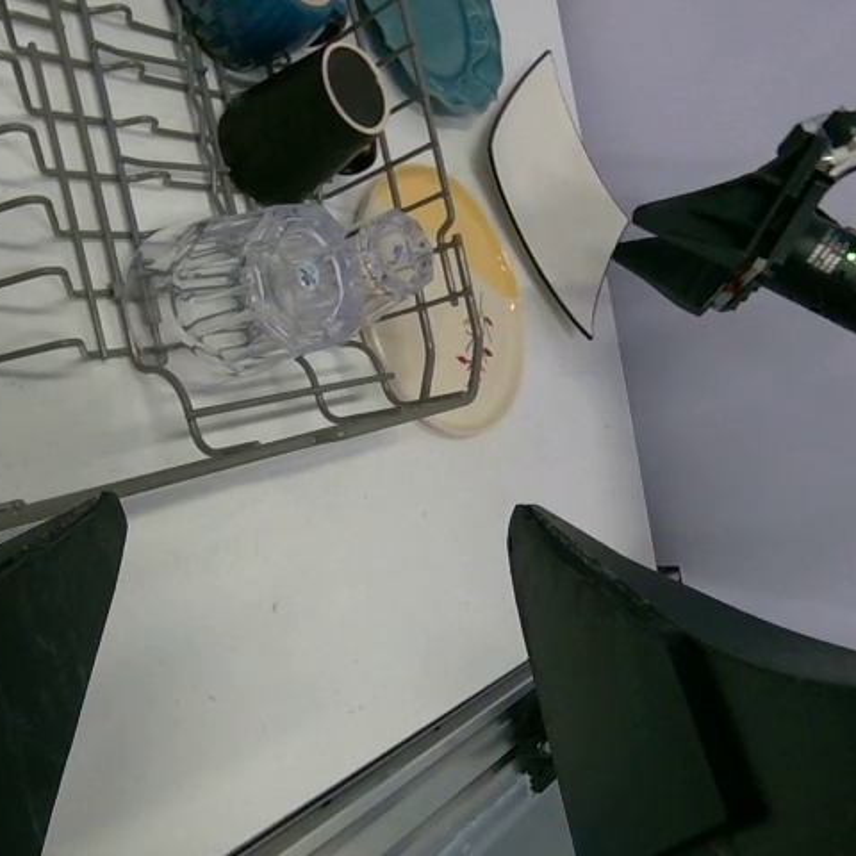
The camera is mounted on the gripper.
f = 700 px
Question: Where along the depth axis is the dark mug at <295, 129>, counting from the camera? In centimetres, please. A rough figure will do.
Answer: About 36 cm from the camera.

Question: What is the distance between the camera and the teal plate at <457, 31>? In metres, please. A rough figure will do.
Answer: I'd say 0.61 m.

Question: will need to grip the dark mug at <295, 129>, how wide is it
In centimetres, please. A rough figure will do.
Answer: Probably around 6 cm.

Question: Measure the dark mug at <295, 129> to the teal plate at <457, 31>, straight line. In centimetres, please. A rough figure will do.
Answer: roughly 34 cm

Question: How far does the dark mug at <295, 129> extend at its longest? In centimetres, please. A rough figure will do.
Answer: around 9 cm

